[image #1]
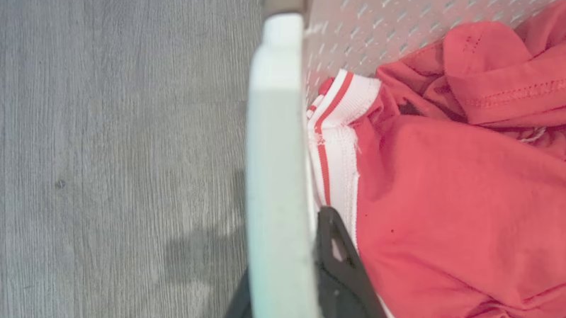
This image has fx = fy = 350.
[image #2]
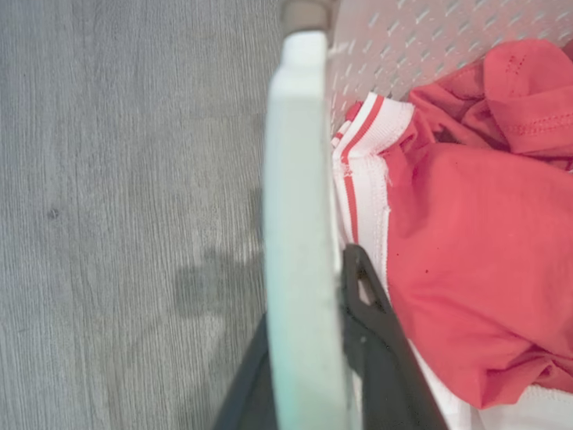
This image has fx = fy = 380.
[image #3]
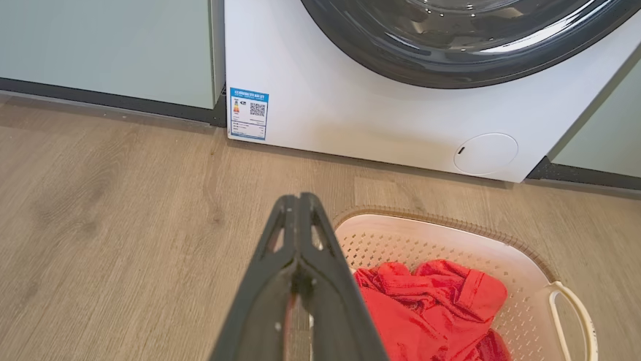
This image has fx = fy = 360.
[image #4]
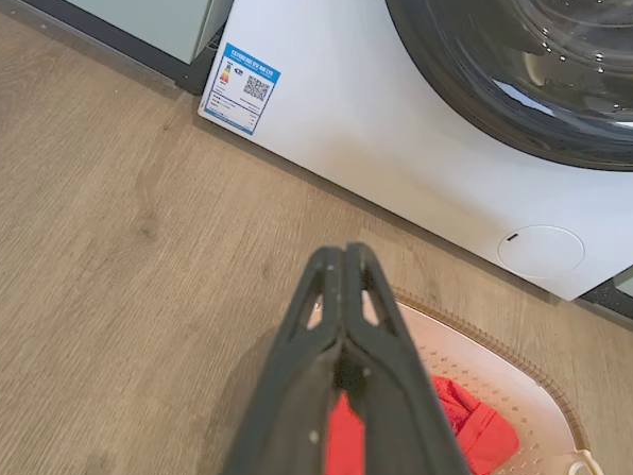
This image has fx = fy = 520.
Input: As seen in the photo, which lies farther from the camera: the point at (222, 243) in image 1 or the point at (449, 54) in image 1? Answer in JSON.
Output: {"result": "point at (222, 243) in image 1"}
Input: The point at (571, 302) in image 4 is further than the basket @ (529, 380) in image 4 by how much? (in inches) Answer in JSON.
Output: {"result_in": 12.7}
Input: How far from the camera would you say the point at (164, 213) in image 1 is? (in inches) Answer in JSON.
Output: {"result_in": 14.9}
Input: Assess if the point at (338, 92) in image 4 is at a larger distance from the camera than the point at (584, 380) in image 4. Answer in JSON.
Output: {"result": false}
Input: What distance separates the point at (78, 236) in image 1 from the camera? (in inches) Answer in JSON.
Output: {"result_in": 14.8}
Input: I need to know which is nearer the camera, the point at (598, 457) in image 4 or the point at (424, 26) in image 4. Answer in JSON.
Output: {"result": "point at (424, 26) in image 4"}
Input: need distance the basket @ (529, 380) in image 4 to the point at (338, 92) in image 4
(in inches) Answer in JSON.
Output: {"result_in": 14.2}
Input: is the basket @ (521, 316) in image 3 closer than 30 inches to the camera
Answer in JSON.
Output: {"result": true}
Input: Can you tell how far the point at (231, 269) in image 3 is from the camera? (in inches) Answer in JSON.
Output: {"result_in": 21.5}
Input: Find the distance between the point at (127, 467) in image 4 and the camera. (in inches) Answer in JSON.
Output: {"result_in": 18.1}
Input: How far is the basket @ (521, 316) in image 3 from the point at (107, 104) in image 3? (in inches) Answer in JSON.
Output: {"result_in": 30.5}
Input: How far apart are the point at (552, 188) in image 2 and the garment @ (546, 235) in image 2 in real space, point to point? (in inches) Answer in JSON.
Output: {"result_in": 0.8}
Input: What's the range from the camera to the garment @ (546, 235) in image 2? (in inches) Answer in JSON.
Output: {"result_in": 5.9}
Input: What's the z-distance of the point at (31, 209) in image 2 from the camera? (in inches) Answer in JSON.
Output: {"result_in": 15.3}
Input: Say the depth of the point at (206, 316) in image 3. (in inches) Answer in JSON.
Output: {"result_in": 19.6}
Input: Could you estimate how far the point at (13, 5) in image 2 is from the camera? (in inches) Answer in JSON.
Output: {"result_in": 15.8}
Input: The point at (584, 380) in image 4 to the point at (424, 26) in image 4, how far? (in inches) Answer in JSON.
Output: {"result_in": 22.0}
